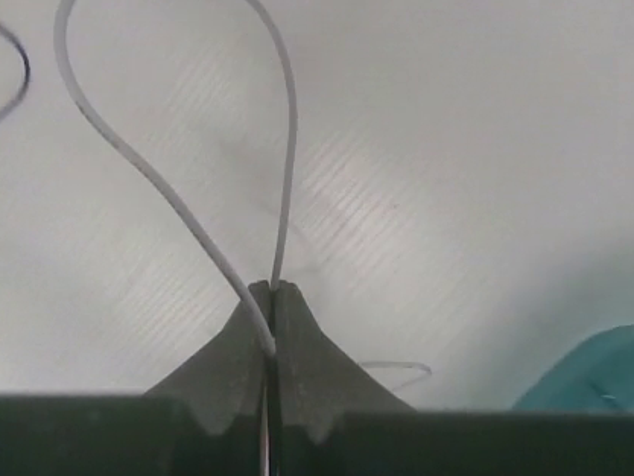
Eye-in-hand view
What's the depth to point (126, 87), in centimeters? Looking through the camera, point (126, 87) is about 31.6 cm away.
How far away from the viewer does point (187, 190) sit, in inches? Along the camera's viewing axis, point (187, 190) is 13.1 in out.
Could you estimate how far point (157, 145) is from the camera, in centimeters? Looking through the camera, point (157, 145) is about 32.4 cm away.
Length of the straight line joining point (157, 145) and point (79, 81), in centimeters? distance from point (157, 145) to point (79, 81) is roughly 5.3 cm
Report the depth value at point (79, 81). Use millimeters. Along the camera's viewing axis, point (79, 81) is 312 mm out.
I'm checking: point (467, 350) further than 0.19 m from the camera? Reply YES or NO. YES
